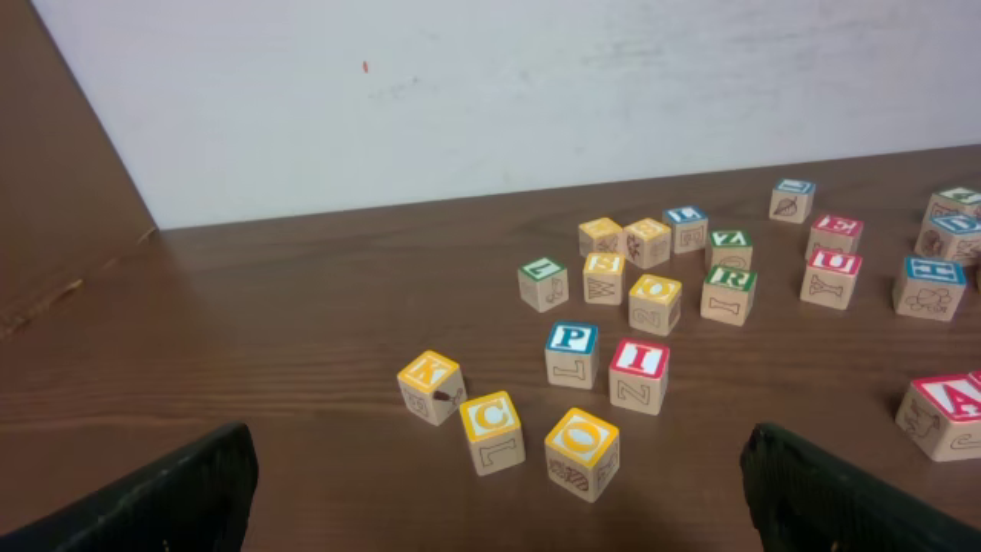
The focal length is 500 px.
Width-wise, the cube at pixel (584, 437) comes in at 4cm.
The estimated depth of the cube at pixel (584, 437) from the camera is 26cm.
